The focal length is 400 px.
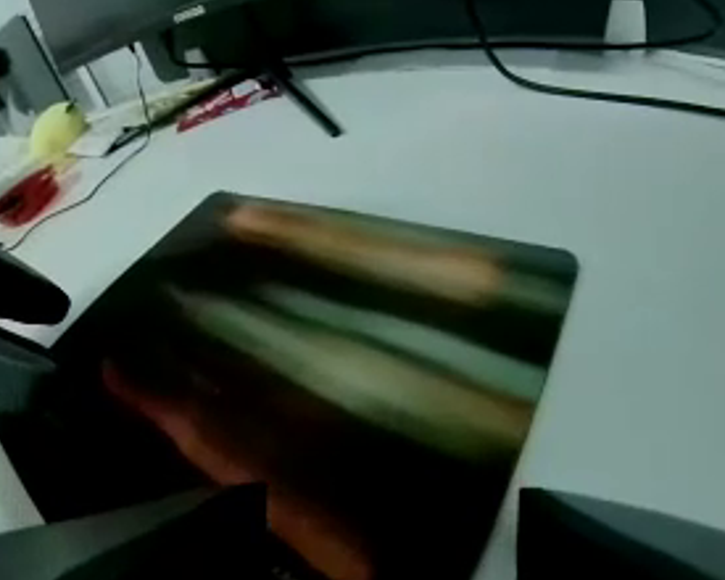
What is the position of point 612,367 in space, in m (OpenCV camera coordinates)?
(0.086, 0.027, 0.120)

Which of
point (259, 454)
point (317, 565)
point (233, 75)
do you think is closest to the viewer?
point (317, 565)

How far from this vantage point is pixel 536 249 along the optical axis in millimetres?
167

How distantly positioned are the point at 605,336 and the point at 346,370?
0.097 metres

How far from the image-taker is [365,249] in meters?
0.195

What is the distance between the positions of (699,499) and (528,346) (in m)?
0.075

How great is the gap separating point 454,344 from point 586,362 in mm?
48

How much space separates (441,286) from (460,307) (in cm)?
1.4

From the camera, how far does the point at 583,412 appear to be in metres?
0.113

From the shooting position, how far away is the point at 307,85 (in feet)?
1.293

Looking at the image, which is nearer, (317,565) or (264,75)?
(317,565)

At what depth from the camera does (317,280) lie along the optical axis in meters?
0.187

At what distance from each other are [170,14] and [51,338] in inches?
12.75

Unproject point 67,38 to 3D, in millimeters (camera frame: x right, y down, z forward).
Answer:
(-388, -327, 412)

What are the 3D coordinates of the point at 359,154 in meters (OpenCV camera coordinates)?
(-0.002, -0.093, 0.266)

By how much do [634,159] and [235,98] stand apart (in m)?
0.379

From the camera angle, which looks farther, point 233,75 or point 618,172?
point 233,75

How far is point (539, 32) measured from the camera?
33.4 centimetres

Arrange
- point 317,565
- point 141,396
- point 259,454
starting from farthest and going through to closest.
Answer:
point 141,396 → point 259,454 → point 317,565

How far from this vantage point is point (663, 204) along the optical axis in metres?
0.164

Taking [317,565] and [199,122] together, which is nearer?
[317,565]

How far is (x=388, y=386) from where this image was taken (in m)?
0.140

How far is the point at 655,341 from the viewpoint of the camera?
0.395 ft
